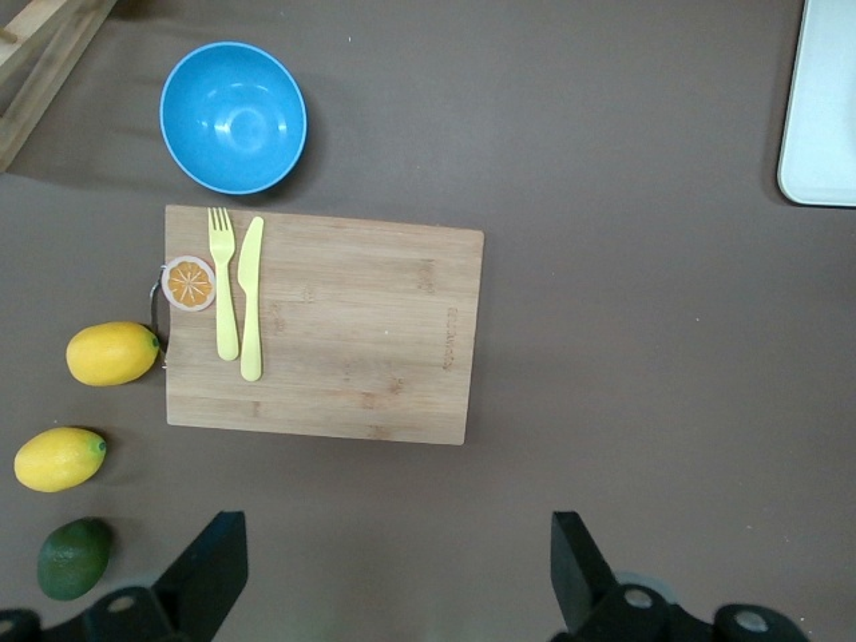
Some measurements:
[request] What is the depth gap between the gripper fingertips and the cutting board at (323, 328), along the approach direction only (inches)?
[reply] 15.5 in
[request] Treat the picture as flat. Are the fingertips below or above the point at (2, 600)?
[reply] above
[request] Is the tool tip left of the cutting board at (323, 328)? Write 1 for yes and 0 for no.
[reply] 0
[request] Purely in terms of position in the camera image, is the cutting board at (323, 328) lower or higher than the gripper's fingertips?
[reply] higher
